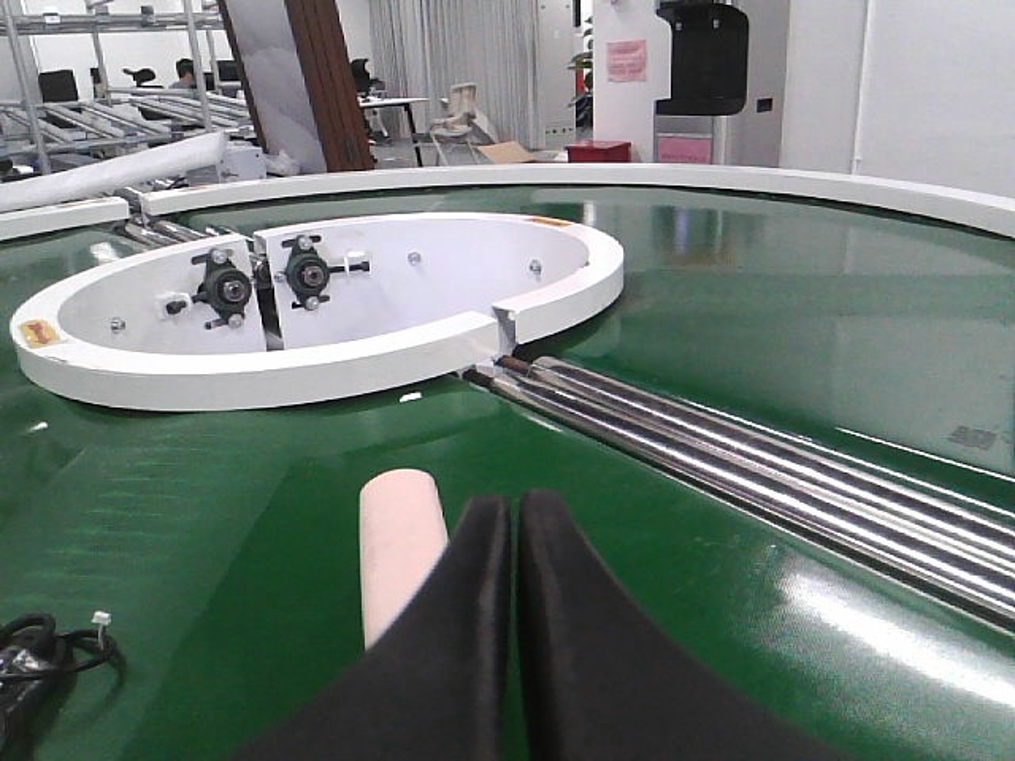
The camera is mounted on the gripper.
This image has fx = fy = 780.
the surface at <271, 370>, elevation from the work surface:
1.4 inches
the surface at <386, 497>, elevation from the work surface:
2.3 inches
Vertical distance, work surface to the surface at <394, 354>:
1.4 inches
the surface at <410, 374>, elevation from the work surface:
0.6 inches
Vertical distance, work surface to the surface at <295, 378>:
1.1 inches
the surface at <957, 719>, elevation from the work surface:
0.0 inches
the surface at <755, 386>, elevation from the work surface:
0.0 inches
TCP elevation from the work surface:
7.3 inches
